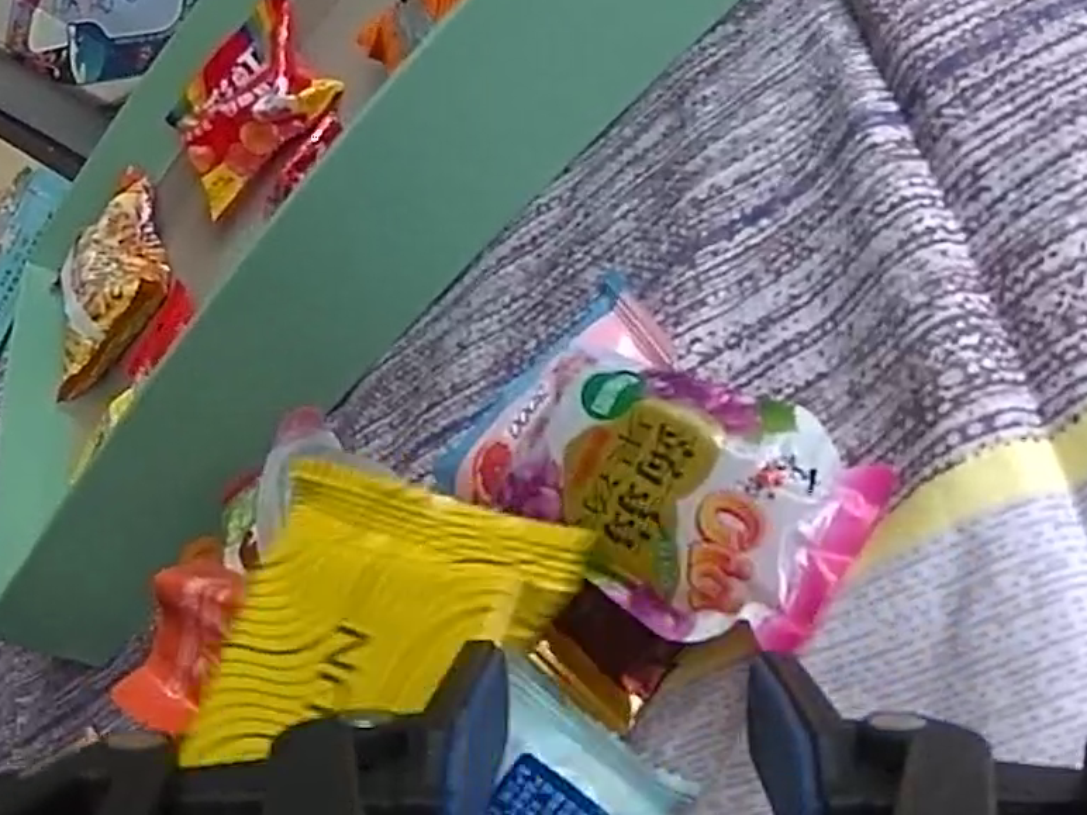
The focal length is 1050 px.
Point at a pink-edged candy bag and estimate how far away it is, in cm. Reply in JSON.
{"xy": [725, 511], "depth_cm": 18.8}
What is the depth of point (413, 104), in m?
0.253
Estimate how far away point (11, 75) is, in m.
0.587
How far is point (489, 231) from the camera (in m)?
0.291
